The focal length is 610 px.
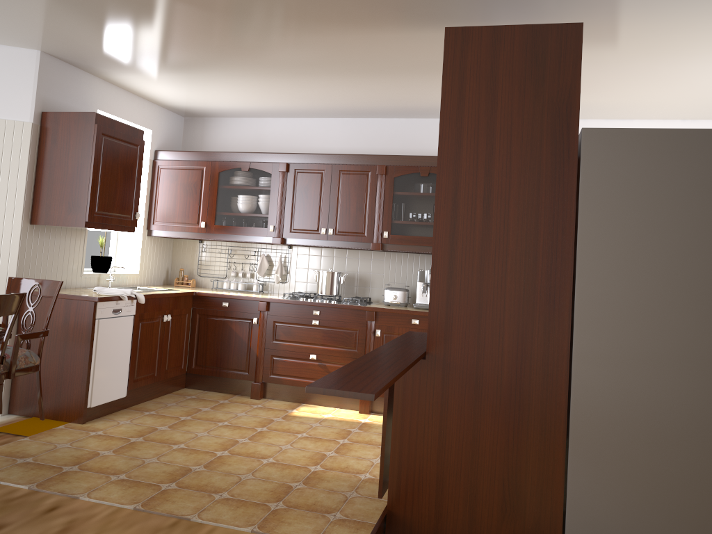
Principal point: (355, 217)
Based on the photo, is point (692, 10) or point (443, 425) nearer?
point (443, 425)

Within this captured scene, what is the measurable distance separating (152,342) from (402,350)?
9.00 feet

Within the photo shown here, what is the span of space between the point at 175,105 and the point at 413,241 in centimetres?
249

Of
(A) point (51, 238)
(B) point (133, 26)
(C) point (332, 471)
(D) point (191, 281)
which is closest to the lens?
(C) point (332, 471)

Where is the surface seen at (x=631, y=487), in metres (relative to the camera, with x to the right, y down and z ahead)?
(1.04, 1.02, 2.32)

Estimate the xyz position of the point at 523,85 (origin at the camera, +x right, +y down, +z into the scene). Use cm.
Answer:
(70, -55, 256)

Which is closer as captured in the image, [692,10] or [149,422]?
[692,10]

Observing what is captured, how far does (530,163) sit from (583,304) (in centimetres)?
60

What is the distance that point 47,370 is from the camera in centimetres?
402

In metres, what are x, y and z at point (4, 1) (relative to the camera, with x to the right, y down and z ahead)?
(-1.93, -1.19, 3.38)

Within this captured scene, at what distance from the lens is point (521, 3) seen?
2.97 meters

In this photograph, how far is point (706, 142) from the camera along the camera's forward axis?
2.36 m

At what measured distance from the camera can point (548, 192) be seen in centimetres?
249

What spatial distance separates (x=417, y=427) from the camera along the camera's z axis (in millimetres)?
2545

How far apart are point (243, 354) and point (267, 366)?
23cm

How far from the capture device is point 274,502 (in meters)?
2.89

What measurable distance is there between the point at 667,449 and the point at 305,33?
2723 mm

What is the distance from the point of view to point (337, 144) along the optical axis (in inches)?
220

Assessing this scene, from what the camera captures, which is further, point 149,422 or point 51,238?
point 51,238

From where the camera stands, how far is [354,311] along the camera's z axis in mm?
4812

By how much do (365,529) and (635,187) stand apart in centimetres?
182

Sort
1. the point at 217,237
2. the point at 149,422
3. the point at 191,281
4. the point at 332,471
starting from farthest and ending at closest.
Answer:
the point at 191,281 → the point at 217,237 → the point at 149,422 → the point at 332,471

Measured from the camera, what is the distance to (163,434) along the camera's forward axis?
12.6ft
